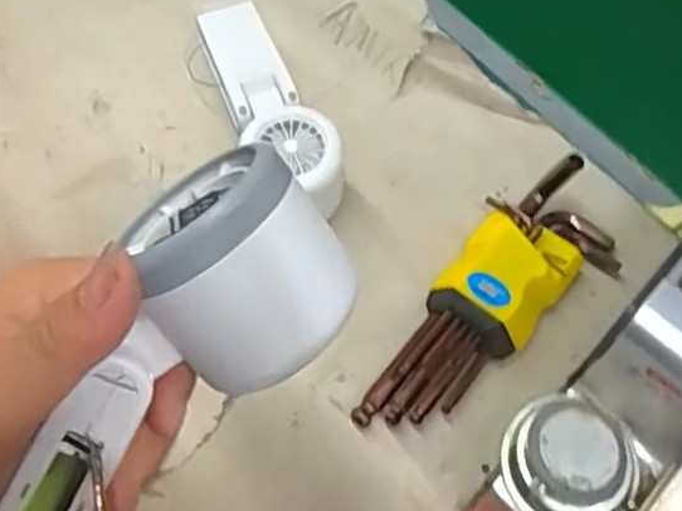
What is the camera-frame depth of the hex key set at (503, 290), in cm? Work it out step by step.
Edges: (351, 419), (590, 221)
Actual size across the line of sight ≈ 16.1 cm
Size in the image = √((590 − 351)² + (419 − 221)²) = 310 px
Focal length ≈ 780 px
Distance = focal length × actual size / size in the image = 780 × 16.1 / 310 = 40.5 cm
